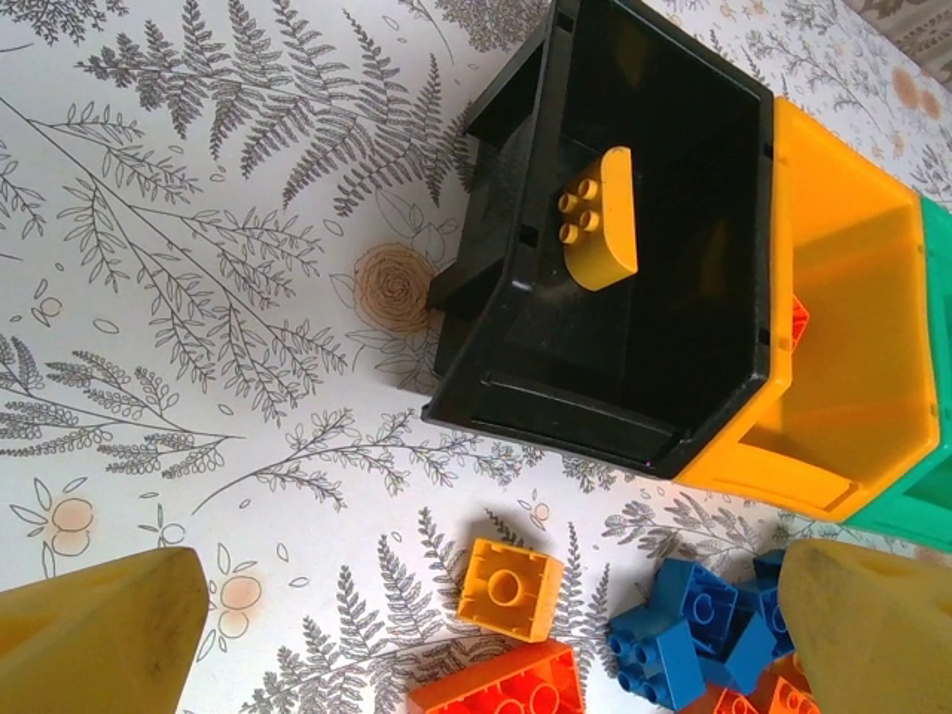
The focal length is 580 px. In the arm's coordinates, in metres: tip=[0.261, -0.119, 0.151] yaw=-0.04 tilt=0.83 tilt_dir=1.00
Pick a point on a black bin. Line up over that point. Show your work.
Black bin: pixel (506, 283)
Where the gripper would land: (306, 532)
Offset right in the image ≈ 0.039 m
Offset up in the image ≈ 0.077 m
Image right, in the arm's axes = (cos(yaw), sin(yaw)) = (cos(-0.04), sin(-0.04)) = (0.999, -0.040)
Image up, in the arm's axes = (-sin(yaw), cos(yaw)) = (0.040, 0.999)
Move = offset right * image right + offset up * image up = 0.039 * (0.999, -0.040) + 0.077 * (0.040, 0.999) = (0.042, 0.075) m
New position = tip + move = (0.261, -0.119) + (0.042, 0.075) = (0.303, -0.044) m
Length of the move = sqrt(0.042^2 + 0.075^2) = 0.086 m
Lined up before moving (within 0.02 m)? 0.086 >= 0.02, so no
